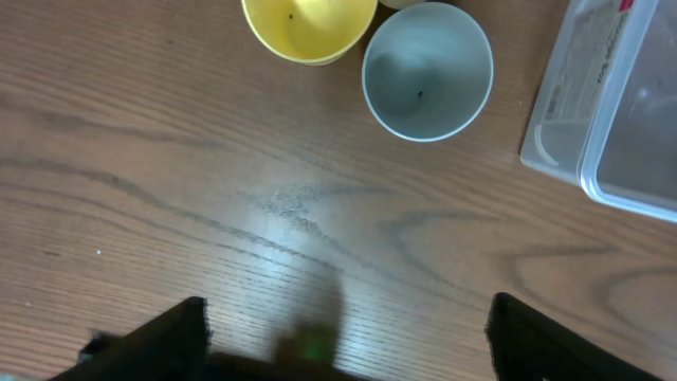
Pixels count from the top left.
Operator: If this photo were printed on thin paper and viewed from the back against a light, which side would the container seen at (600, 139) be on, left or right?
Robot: Left.
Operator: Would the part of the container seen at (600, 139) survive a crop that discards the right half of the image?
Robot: No.
